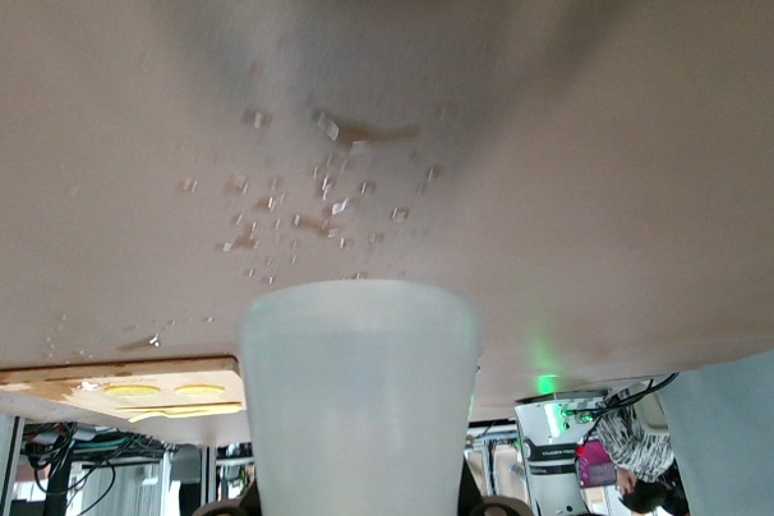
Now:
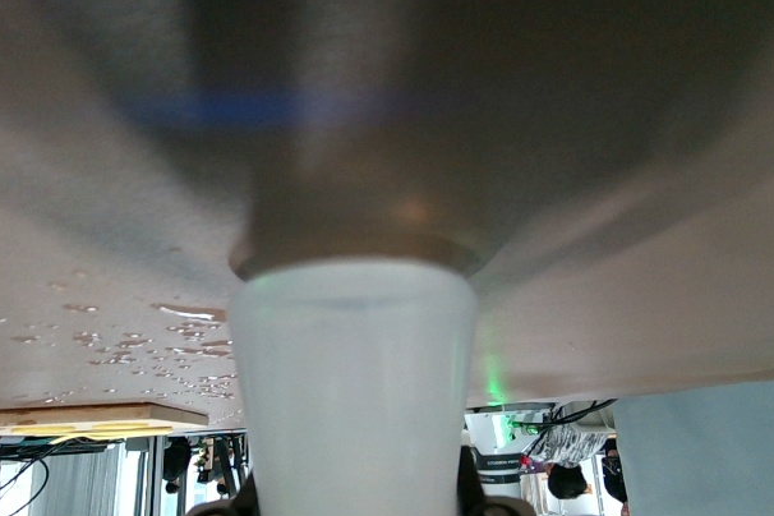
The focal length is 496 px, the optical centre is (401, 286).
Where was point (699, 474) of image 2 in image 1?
[764, 469]
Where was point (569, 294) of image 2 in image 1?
[672, 106]
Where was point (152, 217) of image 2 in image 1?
out of view
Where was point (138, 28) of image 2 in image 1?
out of view
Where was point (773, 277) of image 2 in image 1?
out of view
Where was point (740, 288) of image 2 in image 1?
out of view
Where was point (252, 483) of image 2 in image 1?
on the gripper
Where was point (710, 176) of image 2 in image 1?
out of view
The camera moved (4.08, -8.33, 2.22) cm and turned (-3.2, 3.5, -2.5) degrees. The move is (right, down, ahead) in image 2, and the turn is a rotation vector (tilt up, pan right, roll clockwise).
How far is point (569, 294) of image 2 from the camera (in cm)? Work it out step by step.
Match in image 1: (672, 106)
Lens distortion: small
With the camera's turn undone = (672, 106) rotated by (3.2, -3.5, 2.5) degrees = (647, 92)
Shift in y = 92 - 294 = -202 px
Pixels from centre = 92 - 286 = -194 px
Depth = (focal length * move down - pixels from centre * move ahead) / shift = (496 * (-8.33) - (-194) * 2.22) / (-202) = (-4131.68 - (-430.68)) / (-202) = -3701 / (-202) = 18.3 cm
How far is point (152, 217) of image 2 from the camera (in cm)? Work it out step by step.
Match in image 1: out of view, so can't triangulate
Estimated depth ~ 9.9 cm
